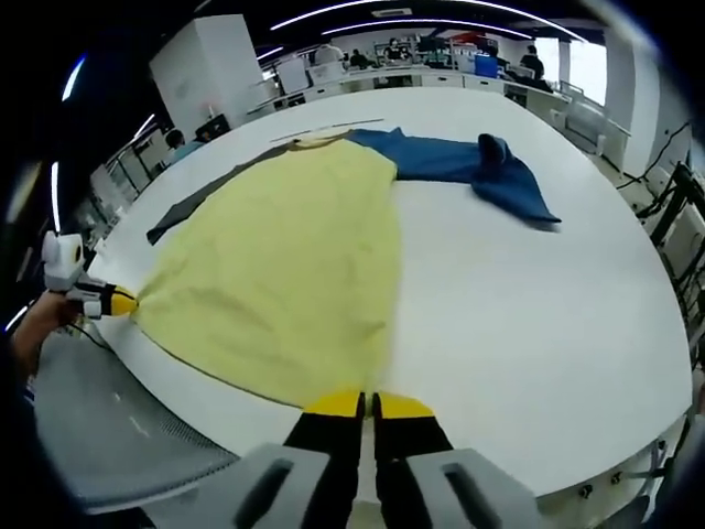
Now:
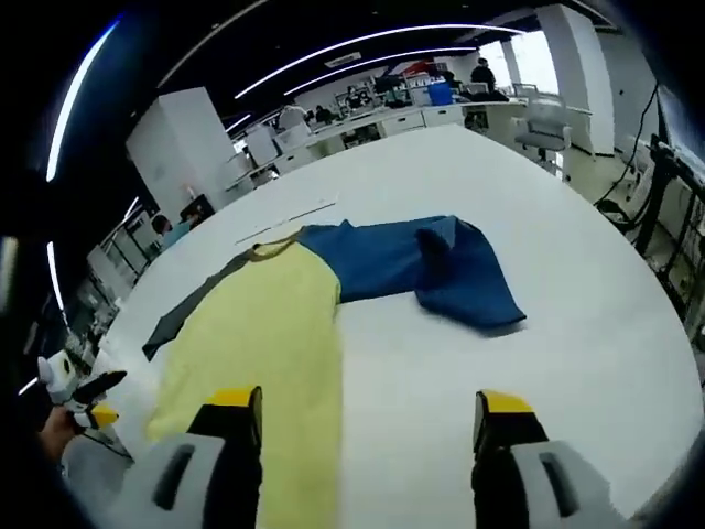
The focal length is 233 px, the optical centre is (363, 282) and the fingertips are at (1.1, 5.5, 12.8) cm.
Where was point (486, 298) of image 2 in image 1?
[529, 201]
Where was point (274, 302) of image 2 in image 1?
[321, 176]
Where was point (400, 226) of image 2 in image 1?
[452, 143]
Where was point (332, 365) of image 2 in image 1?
[389, 222]
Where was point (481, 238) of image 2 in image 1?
[524, 166]
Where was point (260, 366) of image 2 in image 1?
[301, 227]
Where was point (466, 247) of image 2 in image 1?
[512, 168]
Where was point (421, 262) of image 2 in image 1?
[477, 163]
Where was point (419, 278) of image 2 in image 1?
[474, 174]
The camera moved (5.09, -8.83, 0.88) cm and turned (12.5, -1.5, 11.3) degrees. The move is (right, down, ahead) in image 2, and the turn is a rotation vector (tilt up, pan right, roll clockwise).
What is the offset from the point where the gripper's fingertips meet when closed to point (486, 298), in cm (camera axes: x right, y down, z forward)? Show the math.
In image 1: (529, 201)
Lens distortion: too large to triangulate
Depth ≈ 19.1 cm
Right of the camera ≈ 11.2 cm
Down from the camera ≈ 1.4 cm
Offset = (right, down, depth) - fingertips = (11.2, 1.4, 19.1) - (1.1, 5.5, 12.8) = (10.1, -4.1, 6.3) cm
Between the fingers? no
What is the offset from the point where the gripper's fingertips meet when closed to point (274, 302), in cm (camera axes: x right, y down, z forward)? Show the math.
In image 1: (321, 176)
Lens distortion: too large to triangulate
Depth ≈ 28.8 cm
Right of the camera ≈ -11.6 cm
Down from the camera ≈ 2.6 cm
Offset = (right, down, depth) - fingertips = (-11.6, 2.6, 28.8) - (1.1, 5.5, 12.8) = (-12.7, -2.9, 16.0) cm
Between the fingers? no
